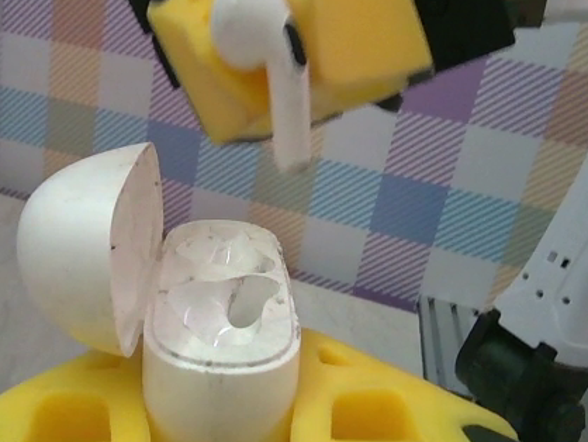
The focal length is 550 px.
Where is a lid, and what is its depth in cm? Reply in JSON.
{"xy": [89, 237], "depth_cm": 6.3}
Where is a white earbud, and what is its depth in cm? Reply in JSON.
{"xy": [252, 28], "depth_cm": 8.9}
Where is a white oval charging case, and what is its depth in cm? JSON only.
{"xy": [204, 292], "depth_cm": 7.2}
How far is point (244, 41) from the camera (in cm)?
9.1
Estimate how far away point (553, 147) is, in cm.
68.7
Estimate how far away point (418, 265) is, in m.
0.772
